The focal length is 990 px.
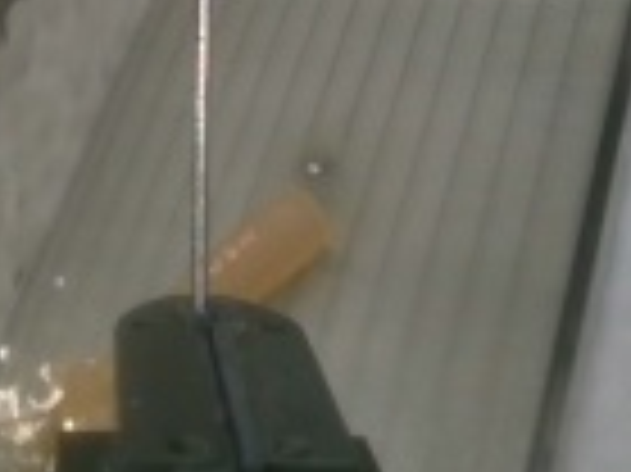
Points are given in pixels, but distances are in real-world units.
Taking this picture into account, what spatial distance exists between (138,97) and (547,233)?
0.13 metres

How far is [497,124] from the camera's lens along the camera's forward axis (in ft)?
0.89

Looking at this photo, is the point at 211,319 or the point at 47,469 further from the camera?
the point at 47,469

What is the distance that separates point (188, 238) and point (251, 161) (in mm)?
29

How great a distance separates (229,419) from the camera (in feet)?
0.28

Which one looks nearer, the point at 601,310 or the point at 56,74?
the point at 601,310

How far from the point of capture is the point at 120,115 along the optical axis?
0.30 metres

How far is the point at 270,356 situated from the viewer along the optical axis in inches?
3.92

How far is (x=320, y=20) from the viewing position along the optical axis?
304 mm

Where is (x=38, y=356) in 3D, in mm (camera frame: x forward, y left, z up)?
(261, 76, -33)

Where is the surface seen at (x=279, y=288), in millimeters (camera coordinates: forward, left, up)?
(253, 10, -13)

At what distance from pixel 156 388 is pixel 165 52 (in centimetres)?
23.3

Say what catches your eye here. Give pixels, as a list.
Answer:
- thin metal utensil (202, 38)

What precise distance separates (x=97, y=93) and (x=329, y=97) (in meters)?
0.07

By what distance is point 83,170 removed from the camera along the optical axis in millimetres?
293

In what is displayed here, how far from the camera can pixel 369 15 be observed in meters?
0.30

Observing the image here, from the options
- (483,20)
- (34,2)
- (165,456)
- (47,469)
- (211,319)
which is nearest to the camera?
(165,456)

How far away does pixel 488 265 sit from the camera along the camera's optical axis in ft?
0.82
